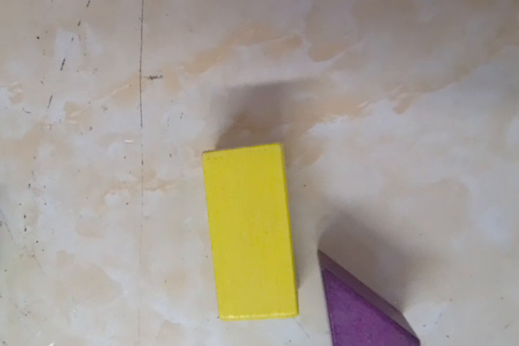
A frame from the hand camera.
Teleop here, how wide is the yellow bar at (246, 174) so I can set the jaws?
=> around 1.1in
